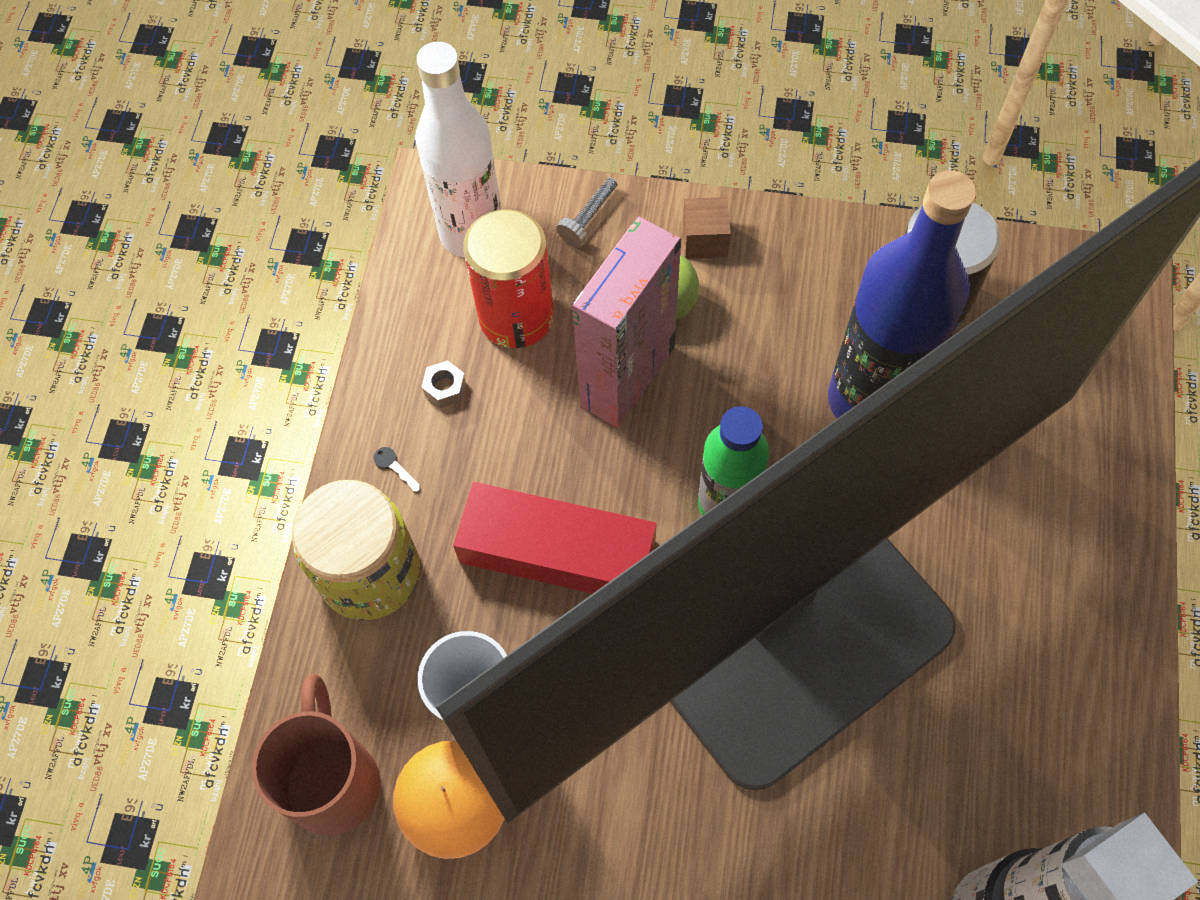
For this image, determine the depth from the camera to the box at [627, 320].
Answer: 96.2 centimetres.
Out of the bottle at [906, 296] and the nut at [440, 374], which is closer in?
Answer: The bottle.
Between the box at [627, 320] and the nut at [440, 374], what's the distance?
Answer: 22.4 centimetres.
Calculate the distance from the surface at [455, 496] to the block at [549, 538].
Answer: 10.6 centimetres.
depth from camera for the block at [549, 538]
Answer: 102.2 centimetres.
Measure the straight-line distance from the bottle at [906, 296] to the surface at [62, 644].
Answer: 133.8 centimetres.
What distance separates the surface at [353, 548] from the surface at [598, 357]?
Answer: 23.5 centimetres.
